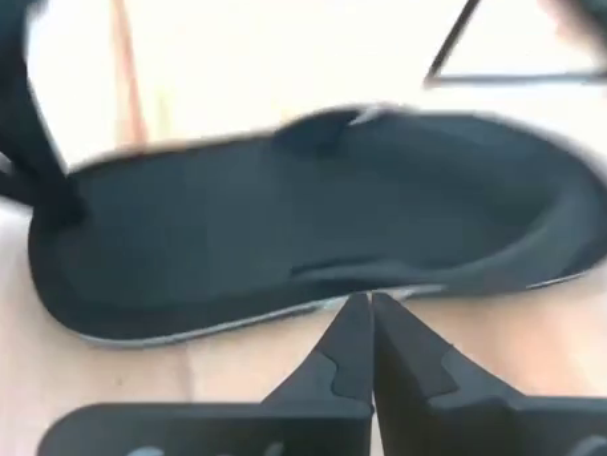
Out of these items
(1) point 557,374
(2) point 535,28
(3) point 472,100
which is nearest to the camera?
(1) point 557,374

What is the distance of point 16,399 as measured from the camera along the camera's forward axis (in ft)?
0.482

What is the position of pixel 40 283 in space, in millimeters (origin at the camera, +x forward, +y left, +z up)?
(164, 96, -21)

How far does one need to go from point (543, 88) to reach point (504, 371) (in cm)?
22.4

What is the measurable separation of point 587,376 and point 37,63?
30.8 centimetres

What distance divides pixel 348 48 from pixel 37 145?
198 mm

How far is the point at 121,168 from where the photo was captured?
19.3 cm

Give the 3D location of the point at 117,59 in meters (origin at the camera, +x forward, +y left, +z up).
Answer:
(0.235, 0.098, 0.089)

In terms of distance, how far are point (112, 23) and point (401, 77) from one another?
173 millimetres

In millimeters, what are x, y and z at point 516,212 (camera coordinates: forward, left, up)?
(215, -109, 8)

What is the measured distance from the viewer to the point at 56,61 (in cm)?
22.5

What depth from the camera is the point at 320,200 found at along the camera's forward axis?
0.205 meters

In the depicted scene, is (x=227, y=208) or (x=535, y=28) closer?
(x=227, y=208)

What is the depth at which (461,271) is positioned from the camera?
7.84 inches

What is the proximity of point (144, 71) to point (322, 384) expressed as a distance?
220 millimetres

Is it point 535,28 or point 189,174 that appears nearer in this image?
point 189,174

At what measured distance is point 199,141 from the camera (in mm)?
214

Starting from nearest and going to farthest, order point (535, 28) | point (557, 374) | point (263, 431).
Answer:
point (263, 431) < point (557, 374) < point (535, 28)

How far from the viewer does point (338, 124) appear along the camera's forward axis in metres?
0.221

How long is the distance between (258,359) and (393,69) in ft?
0.667

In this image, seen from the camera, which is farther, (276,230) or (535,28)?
(535,28)

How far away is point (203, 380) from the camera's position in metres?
0.161

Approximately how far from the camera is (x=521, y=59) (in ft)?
1.052
